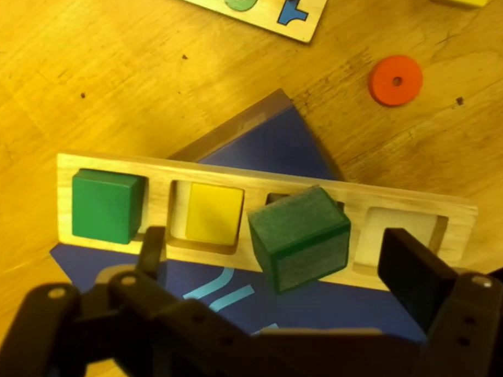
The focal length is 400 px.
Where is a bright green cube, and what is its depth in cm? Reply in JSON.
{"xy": [100, 207], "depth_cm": 20.6}
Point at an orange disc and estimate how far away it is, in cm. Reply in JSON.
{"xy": [387, 93], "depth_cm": 30.0}
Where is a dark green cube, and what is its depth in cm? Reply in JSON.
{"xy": [300, 235], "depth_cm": 17.8}
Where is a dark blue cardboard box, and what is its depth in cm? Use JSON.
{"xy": [335, 306], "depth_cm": 23.5}
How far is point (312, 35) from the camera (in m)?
0.301
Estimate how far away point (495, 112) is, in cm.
30.4
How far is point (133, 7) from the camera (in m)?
0.312
